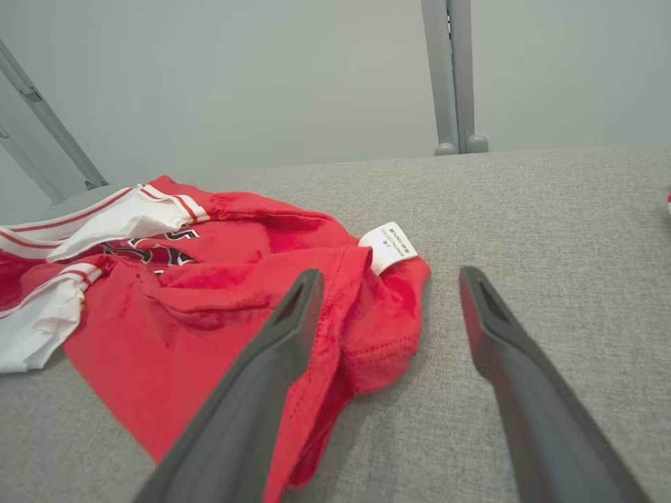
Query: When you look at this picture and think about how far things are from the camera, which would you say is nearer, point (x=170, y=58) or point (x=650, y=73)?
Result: Point (x=650, y=73)
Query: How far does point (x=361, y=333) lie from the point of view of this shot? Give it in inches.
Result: 5.5 inches
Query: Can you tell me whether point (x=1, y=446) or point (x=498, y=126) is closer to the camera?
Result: Point (x=1, y=446)
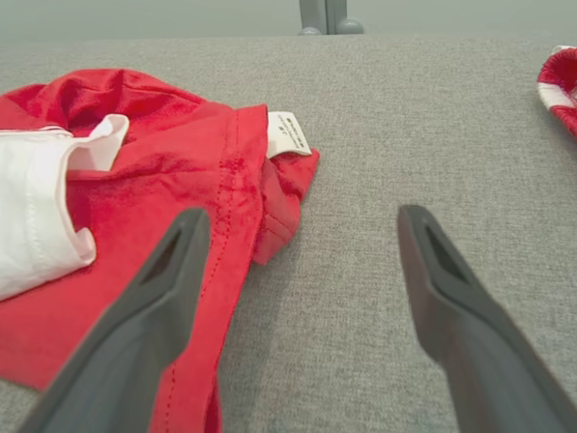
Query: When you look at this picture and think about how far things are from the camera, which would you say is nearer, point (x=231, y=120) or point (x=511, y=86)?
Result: Point (x=231, y=120)
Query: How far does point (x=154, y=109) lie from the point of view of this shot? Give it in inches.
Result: 10.3 inches
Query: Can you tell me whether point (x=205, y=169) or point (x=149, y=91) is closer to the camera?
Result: Point (x=205, y=169)
